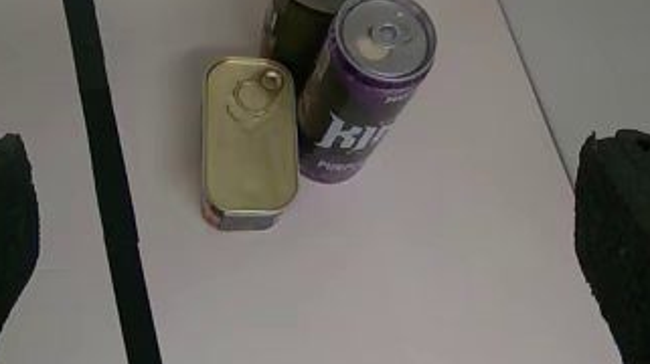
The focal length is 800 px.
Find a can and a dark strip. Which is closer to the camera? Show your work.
Can: at (377, 53), depth ≈ 40.6 cm
Dark strip: at (82, 15), depth ≈ 53.7 cm
Comparison: 40.6 < 53.7
Closer to the camera: can
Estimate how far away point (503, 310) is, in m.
0.52
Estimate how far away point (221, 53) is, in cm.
55.1
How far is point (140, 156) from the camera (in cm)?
50.5
